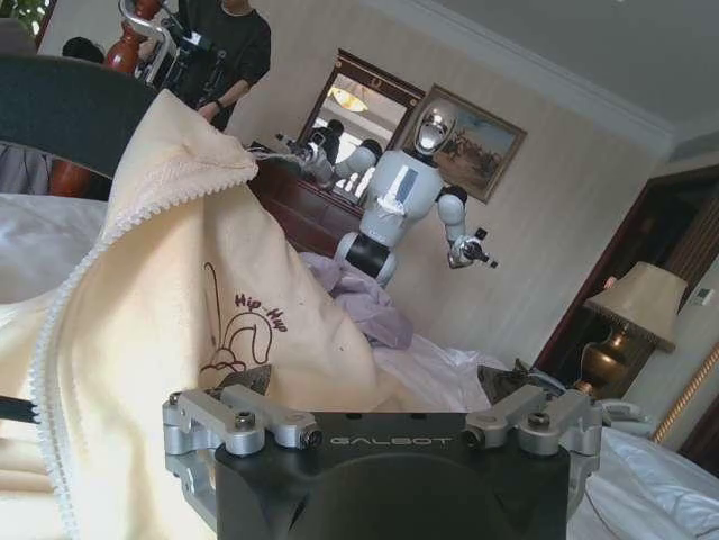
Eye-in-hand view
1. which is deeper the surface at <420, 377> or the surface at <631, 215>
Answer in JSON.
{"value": "surface at <631, 215>"}
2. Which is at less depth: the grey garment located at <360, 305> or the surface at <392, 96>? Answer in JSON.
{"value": "grey garment located at <360, 305>"}
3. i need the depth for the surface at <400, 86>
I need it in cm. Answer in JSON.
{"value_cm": 336}
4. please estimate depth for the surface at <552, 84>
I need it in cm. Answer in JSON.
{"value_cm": 331}
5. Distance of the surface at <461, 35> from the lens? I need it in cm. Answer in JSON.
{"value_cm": 336}
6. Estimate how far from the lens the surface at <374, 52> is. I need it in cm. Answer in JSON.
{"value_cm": 344}
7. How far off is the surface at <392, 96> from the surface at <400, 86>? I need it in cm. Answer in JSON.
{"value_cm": 9}
